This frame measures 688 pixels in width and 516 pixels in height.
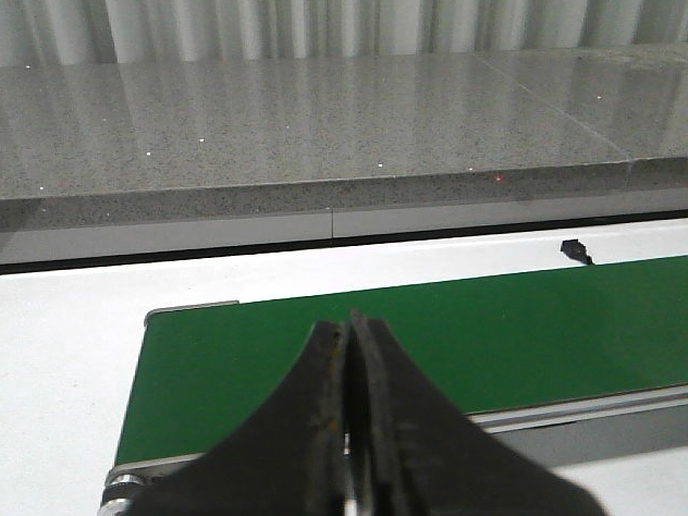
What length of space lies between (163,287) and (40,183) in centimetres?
19.0

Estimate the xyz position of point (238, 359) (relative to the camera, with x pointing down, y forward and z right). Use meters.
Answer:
(0.079, 0.419, -0.081)

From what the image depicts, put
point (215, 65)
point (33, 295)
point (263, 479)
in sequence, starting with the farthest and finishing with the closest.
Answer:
point (215, 65)
point (33, 295)
point (263, 479)

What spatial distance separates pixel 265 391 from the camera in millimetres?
391

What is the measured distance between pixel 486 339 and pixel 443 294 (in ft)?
0.206

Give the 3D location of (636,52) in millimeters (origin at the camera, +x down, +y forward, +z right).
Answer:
(-442, 1138, 630)

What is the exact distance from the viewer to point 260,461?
67 mm

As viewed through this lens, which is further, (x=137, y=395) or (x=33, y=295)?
(x=33, y=295)

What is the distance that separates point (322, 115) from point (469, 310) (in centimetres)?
46.3

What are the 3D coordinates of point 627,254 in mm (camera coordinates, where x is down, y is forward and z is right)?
(-5, 654, 345)

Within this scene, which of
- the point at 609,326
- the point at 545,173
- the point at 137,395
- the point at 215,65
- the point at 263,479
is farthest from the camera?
the point at 215,65

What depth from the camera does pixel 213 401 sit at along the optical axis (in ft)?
1.265

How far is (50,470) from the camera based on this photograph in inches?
16.45

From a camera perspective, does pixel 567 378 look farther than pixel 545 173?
No

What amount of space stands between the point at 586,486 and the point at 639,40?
1174mm

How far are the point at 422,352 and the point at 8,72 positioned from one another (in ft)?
3.477

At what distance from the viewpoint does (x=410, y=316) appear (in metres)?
0.458

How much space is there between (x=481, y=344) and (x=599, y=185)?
365mm

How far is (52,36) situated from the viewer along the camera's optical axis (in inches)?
41.93

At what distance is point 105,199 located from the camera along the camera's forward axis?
0.604 m

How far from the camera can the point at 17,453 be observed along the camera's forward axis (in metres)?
0.430

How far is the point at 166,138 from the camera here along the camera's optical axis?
0.738m

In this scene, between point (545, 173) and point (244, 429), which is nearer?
point (244, 429)
